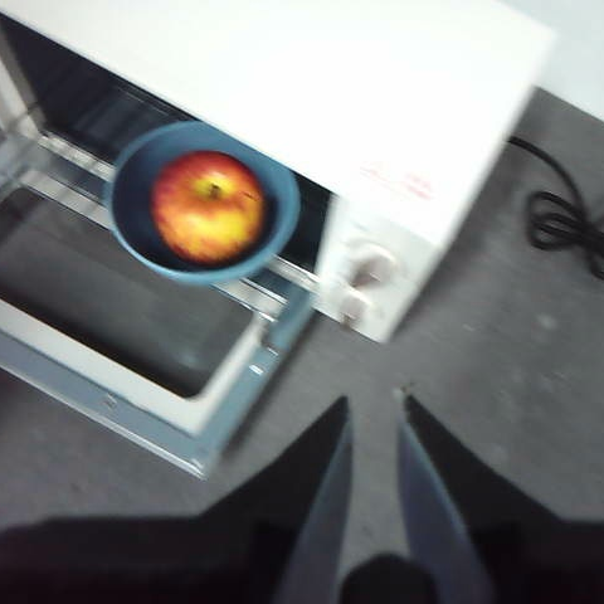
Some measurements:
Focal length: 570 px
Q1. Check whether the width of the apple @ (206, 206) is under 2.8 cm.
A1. No

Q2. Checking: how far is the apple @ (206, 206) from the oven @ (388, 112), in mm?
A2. 125 mm

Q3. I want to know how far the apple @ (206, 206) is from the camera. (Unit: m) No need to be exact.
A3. 0.35 m

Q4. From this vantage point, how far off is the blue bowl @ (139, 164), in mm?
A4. 377 mm

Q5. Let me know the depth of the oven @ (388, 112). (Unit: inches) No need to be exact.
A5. 13 in

